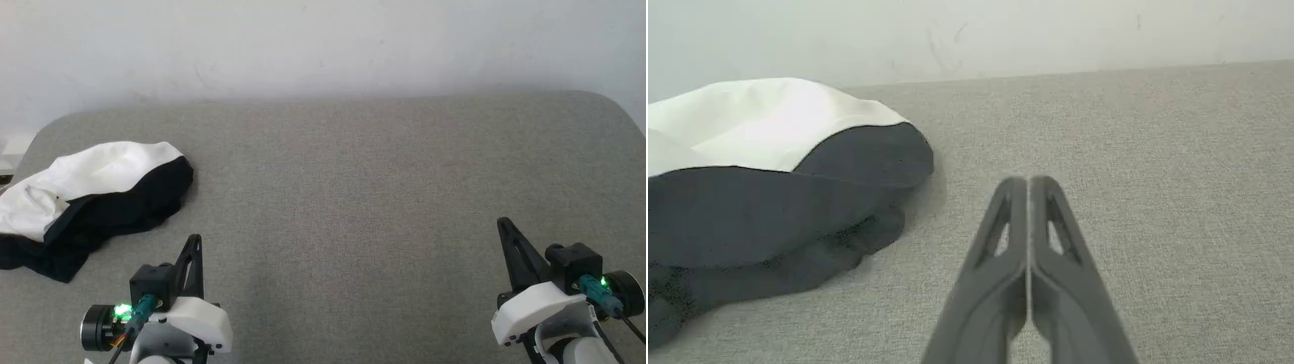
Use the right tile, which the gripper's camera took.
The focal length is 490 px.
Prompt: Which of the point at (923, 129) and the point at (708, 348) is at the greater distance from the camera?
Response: point at (923, 129)

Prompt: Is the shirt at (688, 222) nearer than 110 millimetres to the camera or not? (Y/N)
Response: N

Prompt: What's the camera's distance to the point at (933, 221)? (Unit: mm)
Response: 318

